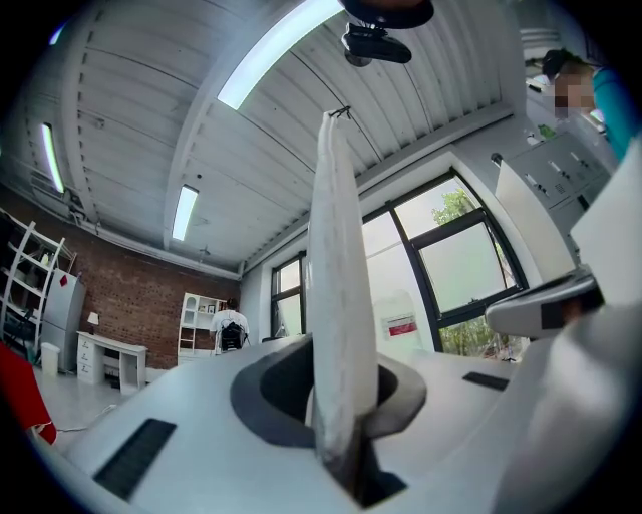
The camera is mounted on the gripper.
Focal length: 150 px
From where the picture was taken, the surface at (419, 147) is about 51.2 inches away.
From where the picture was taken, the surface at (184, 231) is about 70.9 inches away.
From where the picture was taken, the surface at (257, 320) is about 105.2 inches away.
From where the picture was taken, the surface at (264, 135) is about 49.3 inches away.
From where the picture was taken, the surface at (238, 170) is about 61.0 inches away.
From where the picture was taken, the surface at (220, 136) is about 45.1 inches away.
